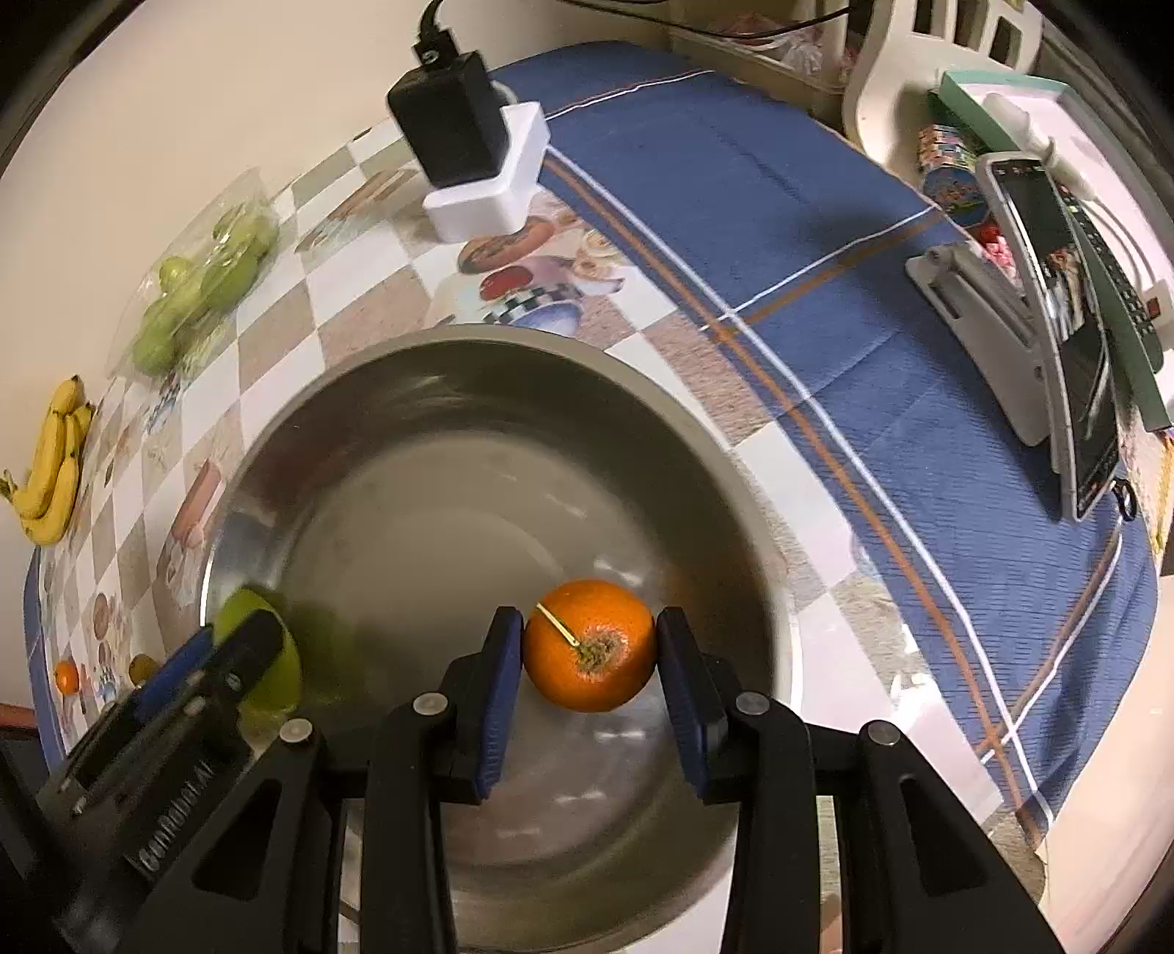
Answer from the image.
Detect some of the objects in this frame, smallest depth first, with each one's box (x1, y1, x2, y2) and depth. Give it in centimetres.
- small orange fruit: [522, 580, 656, 713], 10.9 cm
- large metal bowl: [201, 327, 790, 951], 17.4 cm
- white power strip: [423, 102, 550, 243], 18.6 cm

